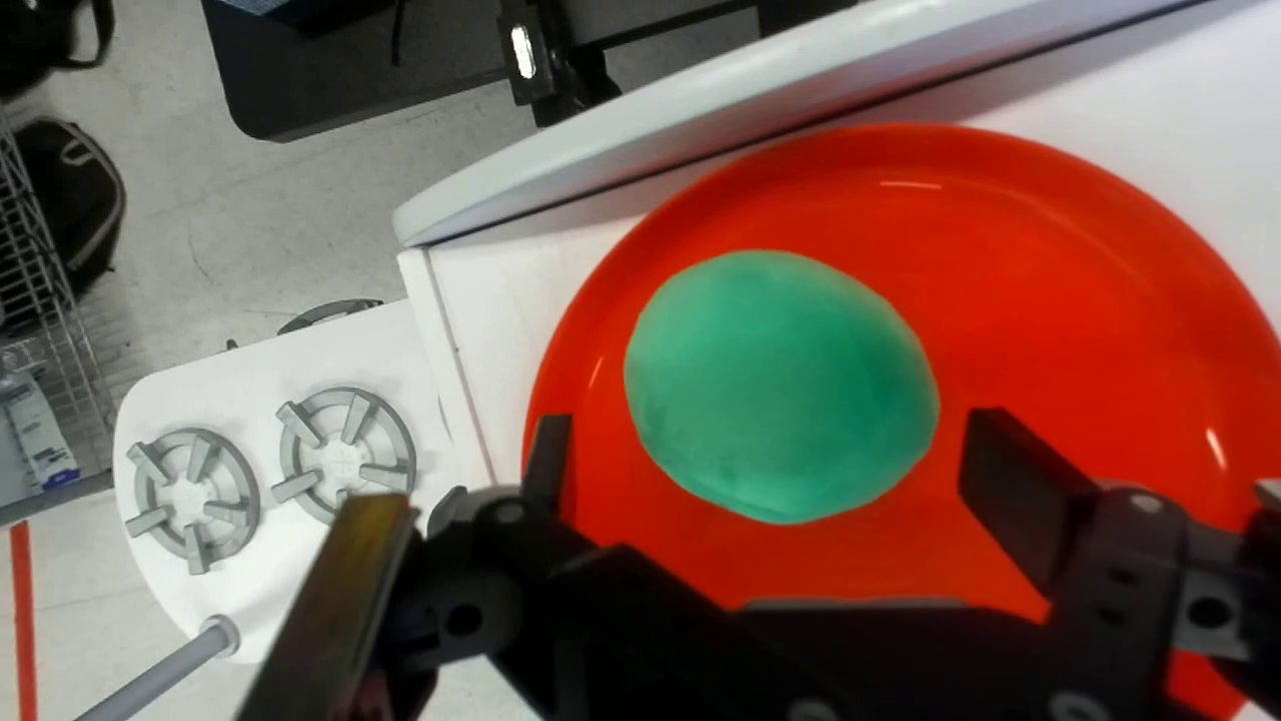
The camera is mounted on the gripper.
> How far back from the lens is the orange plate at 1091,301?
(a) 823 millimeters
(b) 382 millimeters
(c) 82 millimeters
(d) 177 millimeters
d
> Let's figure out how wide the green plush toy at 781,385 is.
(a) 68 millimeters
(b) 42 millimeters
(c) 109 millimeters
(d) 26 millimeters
a
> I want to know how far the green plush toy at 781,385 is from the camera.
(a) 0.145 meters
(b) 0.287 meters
a
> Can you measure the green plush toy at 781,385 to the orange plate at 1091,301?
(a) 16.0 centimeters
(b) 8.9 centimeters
b
